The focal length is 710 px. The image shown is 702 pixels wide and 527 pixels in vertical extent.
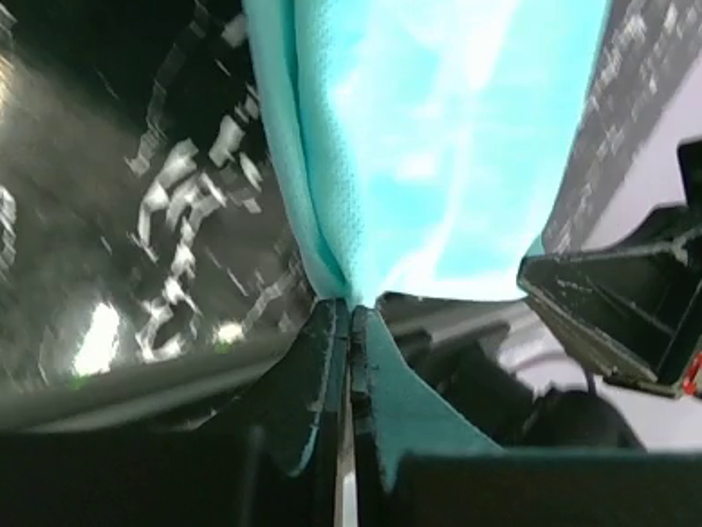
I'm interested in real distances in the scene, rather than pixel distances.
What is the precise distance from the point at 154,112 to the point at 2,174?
0.141 ft

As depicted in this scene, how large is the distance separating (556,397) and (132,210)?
1.313 ft

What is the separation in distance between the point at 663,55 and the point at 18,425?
21.75 inches

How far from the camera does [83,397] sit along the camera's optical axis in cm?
24.0

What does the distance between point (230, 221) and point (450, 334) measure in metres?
0.327

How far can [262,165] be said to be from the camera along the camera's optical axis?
24.2 centimetres

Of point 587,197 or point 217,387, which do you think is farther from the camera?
point 587,197

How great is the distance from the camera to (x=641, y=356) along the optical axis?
0.324m

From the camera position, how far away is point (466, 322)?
561 millimetres

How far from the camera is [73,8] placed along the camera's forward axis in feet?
0.511

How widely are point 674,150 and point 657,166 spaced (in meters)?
0.023

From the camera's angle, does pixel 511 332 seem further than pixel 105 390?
Yes

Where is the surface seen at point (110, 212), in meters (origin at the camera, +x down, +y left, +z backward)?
(-0.015, 0.068, -0.200)

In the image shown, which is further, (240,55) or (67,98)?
(240,55)

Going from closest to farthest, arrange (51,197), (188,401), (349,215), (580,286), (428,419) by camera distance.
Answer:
(428,419), (349,215), (51,197), (188,401), (580,286)

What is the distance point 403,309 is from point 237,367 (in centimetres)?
17.1

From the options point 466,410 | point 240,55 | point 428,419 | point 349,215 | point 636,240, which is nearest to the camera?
point 428,419

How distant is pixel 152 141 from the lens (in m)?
0.197

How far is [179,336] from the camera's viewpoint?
0.262 metres

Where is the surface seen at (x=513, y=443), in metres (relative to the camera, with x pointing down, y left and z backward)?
(0.130, -0.118, -0.514)

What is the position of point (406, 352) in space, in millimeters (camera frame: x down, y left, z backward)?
(62, -39, -492)

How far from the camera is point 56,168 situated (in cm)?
17.7

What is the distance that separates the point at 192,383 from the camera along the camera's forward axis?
291 mm
